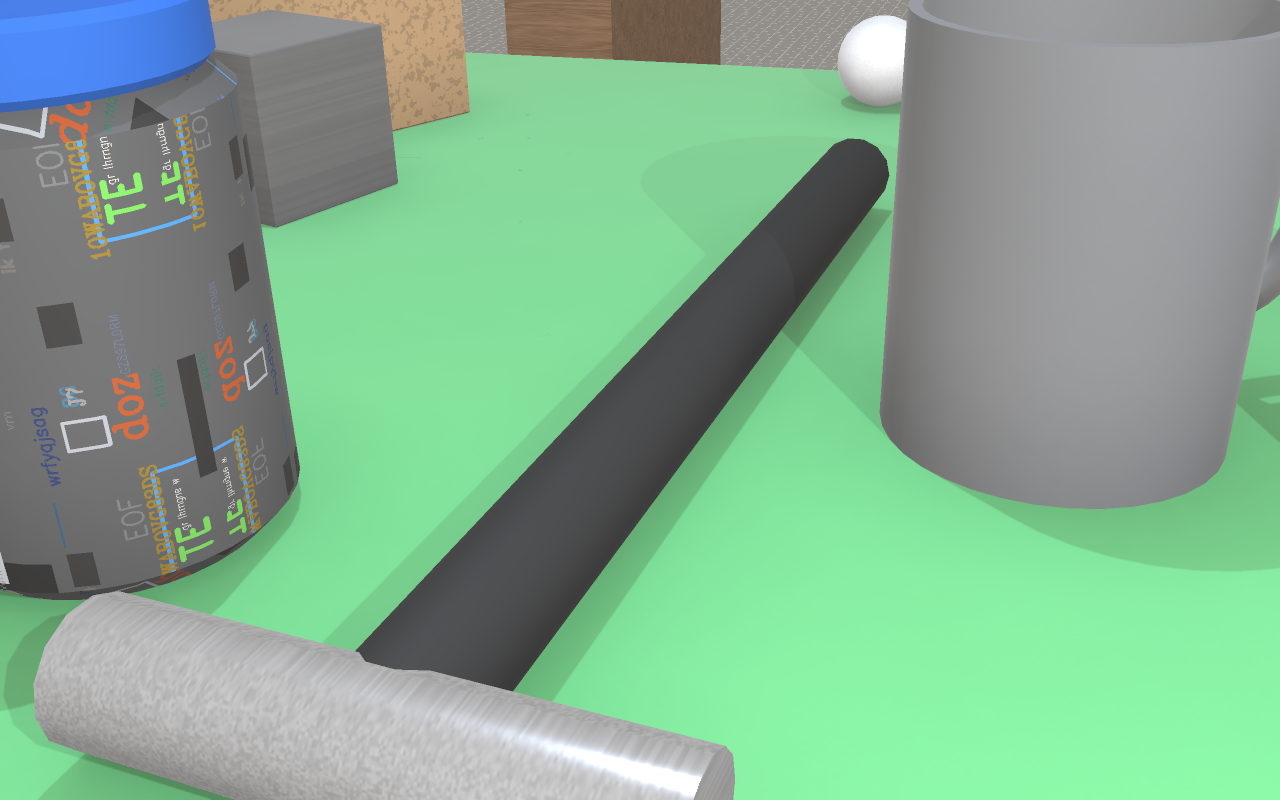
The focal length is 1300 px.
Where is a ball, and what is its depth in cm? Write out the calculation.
Position in the image: (874, 60)
Opposite edges: (867, 103), (874, 16)
Size in pixels = √((874 - 867)² + (103 - 16)²) = 87 px
Actual size ≈ 3.8 cm
Depth = focal length · actual size / size in pixels = 1300 · 3.8 / 87 = 56.8 cm
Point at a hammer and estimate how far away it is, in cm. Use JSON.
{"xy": [472, 605], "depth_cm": 21.7}
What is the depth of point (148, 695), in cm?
20.2
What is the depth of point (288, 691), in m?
0.20
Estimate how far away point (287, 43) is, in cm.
45.2
